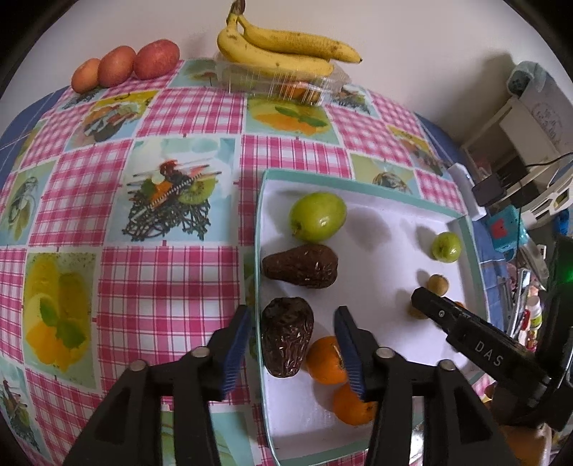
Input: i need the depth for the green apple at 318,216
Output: The depth is 0.162m.
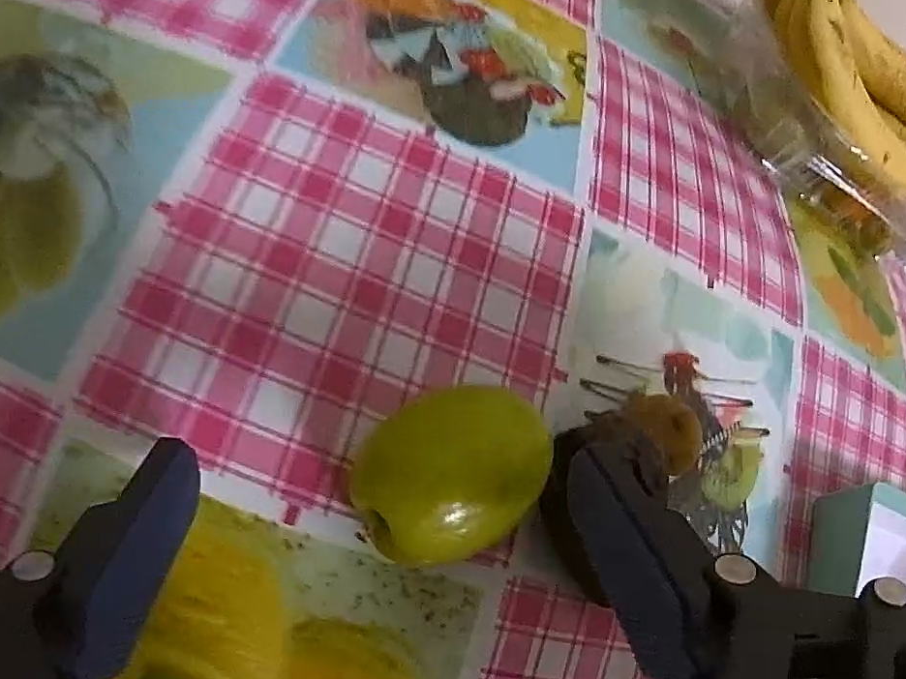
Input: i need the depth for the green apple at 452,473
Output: The depth is 0.120m.
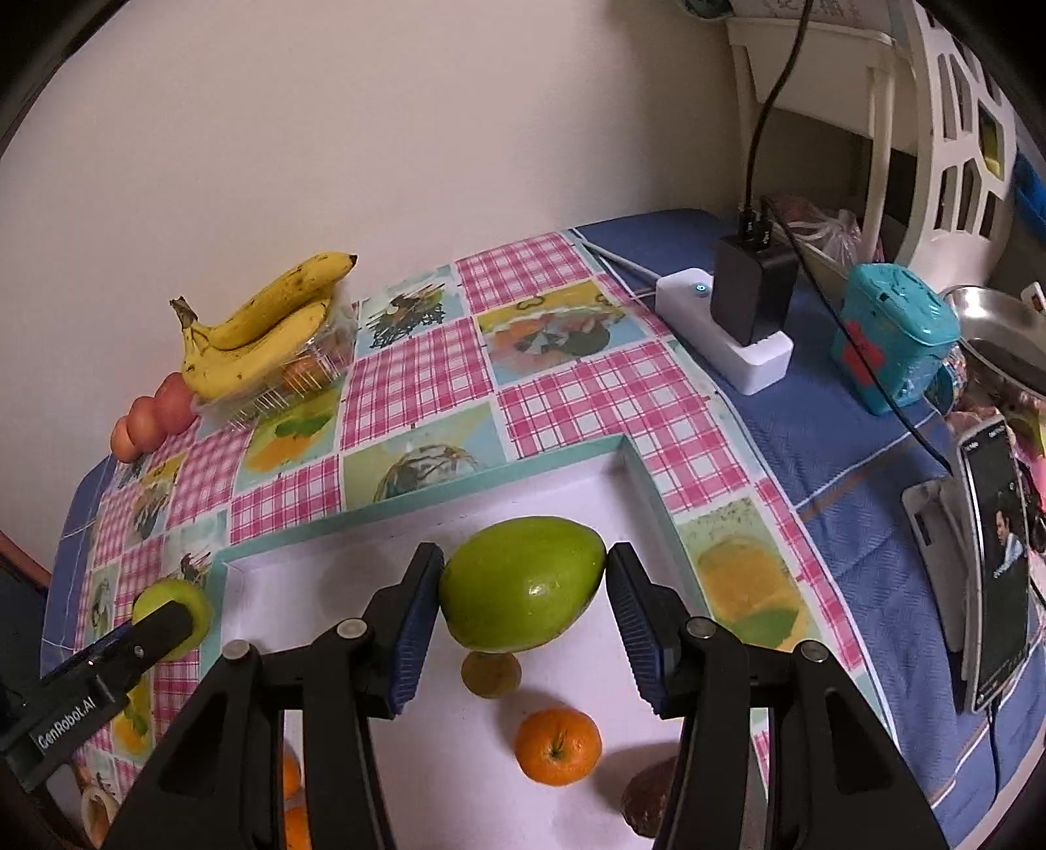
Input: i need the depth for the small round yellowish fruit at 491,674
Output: The depth is 0.156m.
